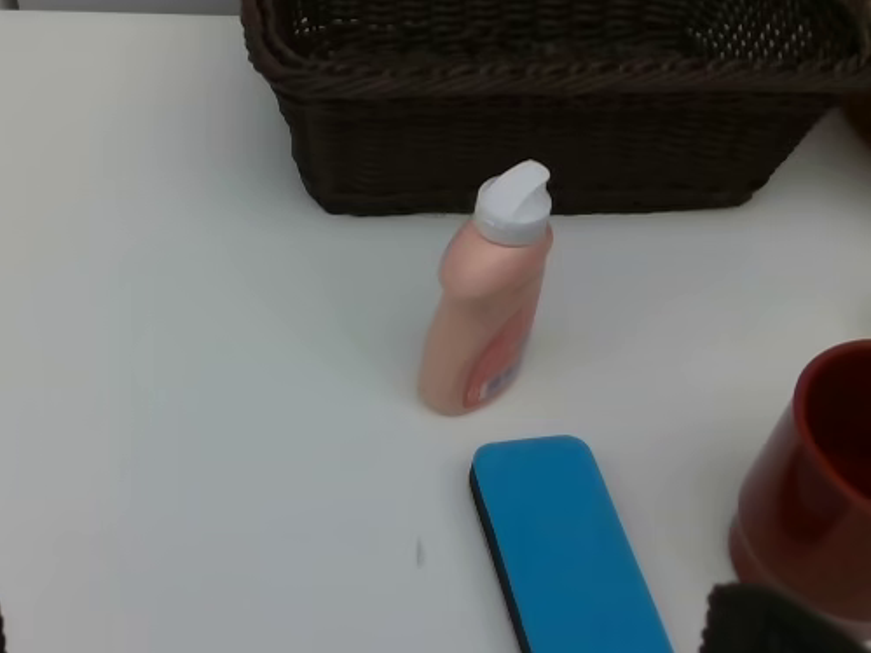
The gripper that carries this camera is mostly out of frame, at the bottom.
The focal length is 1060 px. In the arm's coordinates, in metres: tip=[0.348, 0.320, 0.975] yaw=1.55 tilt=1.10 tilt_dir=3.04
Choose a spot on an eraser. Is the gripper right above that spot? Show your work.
Eraser: at (573, 571)
Going straight down, the gripper lands: below the picture
Gap right in the picture ≈ 0.134 m
Gap up in the picture ≈ 0.146 m
Picture right, in the arm's axes = (cos(yaw), sin(yaw)) = (cos(1.55), sin(1.55)) = (0.021, 1.000)
Picture up, in the arm's axes = (-sin(yaw), cos(yaw)) = (-1.000, 0.021)
Move = gap right × picture right + gap up × picture up = 0.134 × (0.021, 1.000) + 0.146 × (-1.000, 0.021) = (-0.143, 0.137) m
Goal = tip + move = (0.348, 0.320) + (-0.143, 0.137) = (0.205, 0.457) m
Length of the move = √((-0.143)² + 0.137²) = 0.198 m
Lined up (within 0.02 m)? 0.198 ≥ 0.02, so no
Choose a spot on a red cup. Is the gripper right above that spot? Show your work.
Red cup: at (819, 467)
Going straight down, the gripper lands: below the picture
Gap right in the picture ≈ 0.193 m
Gap up in the picture ≈ 0.147 m
Picture right, in the arm's axes = (cos(yaw), sin(yaw)) = (cos(1.55), sin(1.55)) = (0.021, 1.000)
Picture up, in the arm's axes = (-sin(yaw), cos(yaw)) = (-1.000, 0.021)
Move = gap right × picture right + gap up × picture up = 0.193 × (0.021, 1.000) + 0.147 × (-1.000, 0.021) = (-0.143, 0.196) m
Goal = tip + move = (0.348, 0.320) + (-0.143, 0.196) = (0.205, 0.516) m
Length of the move = √((-0.143)² + 0.196²) = 0.243 m
Lined up (within 0.02 m)? 0.243 ≥ 0.02, so no
